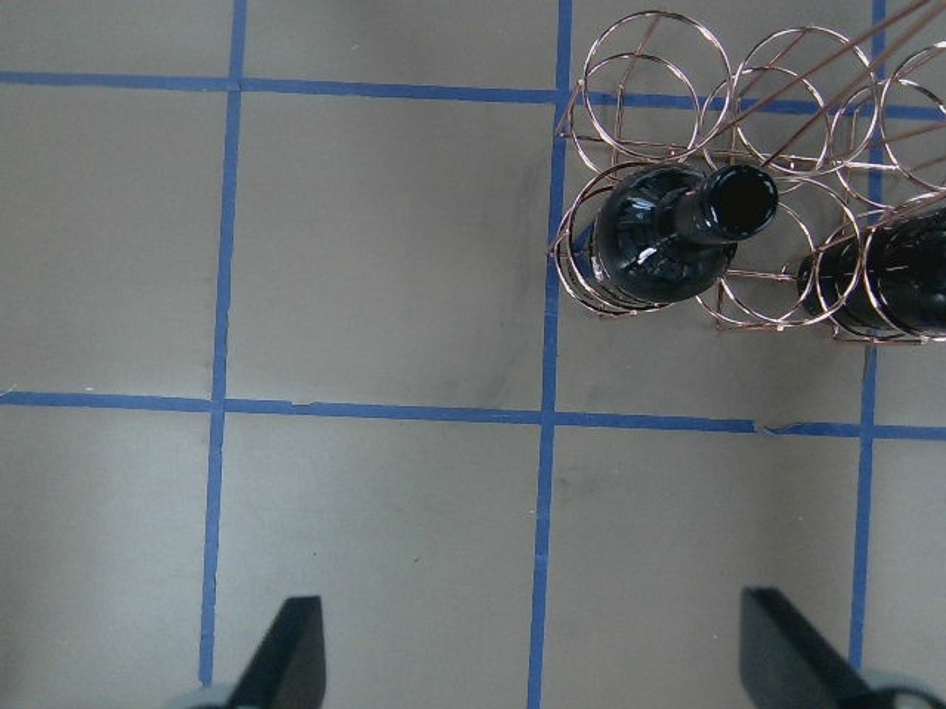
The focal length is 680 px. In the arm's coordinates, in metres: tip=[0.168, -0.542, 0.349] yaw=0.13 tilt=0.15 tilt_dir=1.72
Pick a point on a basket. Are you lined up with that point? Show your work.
Basket: at (665, 89)
Where the gripper would land: (497, 459)
Error right in the picture ≈ 0.130 m
Error up in the picture ≈ 0.272 m
Picture right, in the arm's axes = (cos(yaw), sin(yaw)) = (cos(0.13), sin(0.13)) = (0.992, 0.130)
Picture up, in the arm's axes = (-sin(yaw), cos(yaw)) = (-0.130, 0.992)
Move = error right × picture right + error up × picture up = 0.130 × (0.992, 0.130) + 0.272 × (-0.130, 0.992) = (0.094, 0.287) m
New position = tip + move = (0.168, -0.542) + (0.094, 0.287) = (0.262, -0.255) m
Length of the move = √(0.094² + 0.287²) = 0.302 m
Lined up (within 0.02 m)? 0.302 ≥ 0.02, so no
